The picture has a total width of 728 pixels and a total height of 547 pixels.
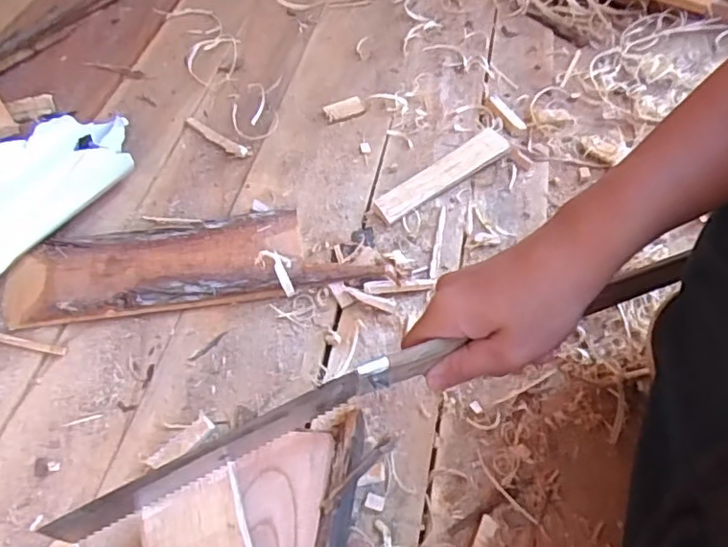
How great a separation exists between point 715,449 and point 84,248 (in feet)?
1.531

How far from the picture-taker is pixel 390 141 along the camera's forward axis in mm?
614

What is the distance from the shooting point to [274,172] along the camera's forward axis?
59.0 cm

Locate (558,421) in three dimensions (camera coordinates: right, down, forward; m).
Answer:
(0.142, 0.108, 0.454)

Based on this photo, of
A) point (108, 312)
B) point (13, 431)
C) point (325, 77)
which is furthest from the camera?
point (325, 77)

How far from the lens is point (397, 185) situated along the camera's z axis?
0.565 meters

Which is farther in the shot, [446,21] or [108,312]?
[446,21]

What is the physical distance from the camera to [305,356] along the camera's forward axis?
18.71 inches

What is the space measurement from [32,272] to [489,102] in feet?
1.551

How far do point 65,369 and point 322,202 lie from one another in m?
0.259

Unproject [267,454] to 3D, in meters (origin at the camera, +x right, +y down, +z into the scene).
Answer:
(-0.060, 0.109, 0.374)

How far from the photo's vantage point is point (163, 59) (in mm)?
666

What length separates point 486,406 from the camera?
45.8cm

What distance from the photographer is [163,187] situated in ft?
1.880

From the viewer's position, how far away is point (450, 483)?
42.8 cm

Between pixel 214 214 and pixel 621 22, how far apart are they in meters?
0.545

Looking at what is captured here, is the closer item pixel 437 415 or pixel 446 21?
pixel 437 415

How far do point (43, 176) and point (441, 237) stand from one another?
36.3 cm

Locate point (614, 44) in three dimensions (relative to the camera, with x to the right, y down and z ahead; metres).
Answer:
(0.295, -0.271, 0.706)

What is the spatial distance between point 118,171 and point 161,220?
2.30 inches

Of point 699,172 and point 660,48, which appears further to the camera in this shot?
point 660,48

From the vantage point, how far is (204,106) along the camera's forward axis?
644 millimetres

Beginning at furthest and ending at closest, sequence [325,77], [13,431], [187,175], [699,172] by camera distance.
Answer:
[325,77] → [187,175] → [13,431] → [699,172]
